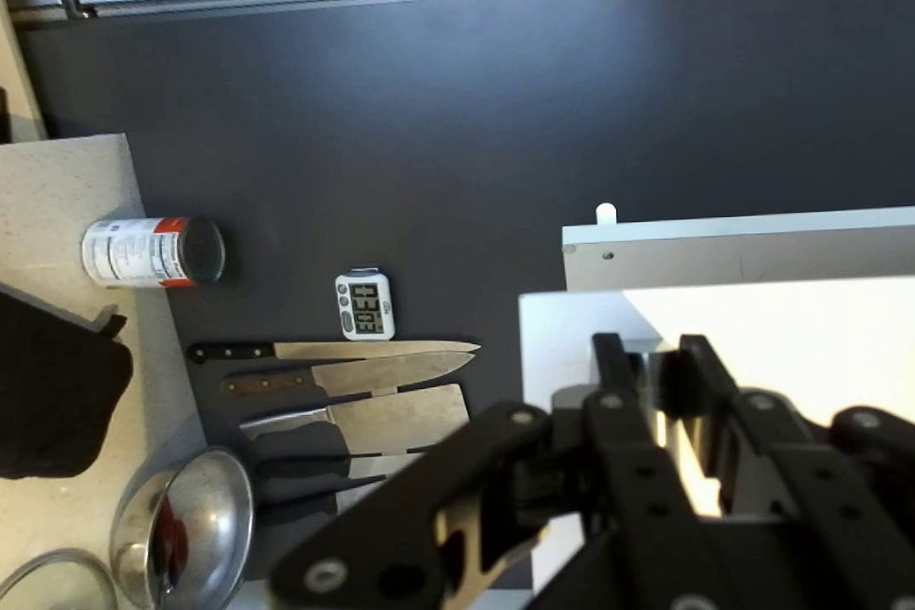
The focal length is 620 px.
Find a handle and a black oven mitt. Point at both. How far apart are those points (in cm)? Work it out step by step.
Handle: pixel (204, 352), depth: about 77.7 cm
Black oven mitt: pixel (58, 363), depth: about 55.1 cm
Difference across the image: about 1.3 cm
Depth difference = 77.7 - 55.1 = 22.6 cm
Distance = sqrt(difference across the image^2 + depth difference^2) = sqrt(1.3^2 + 22.6^2) = 22.6 cm
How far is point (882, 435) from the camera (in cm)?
11.5
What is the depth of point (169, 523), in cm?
70.8
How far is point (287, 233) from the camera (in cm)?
72.5
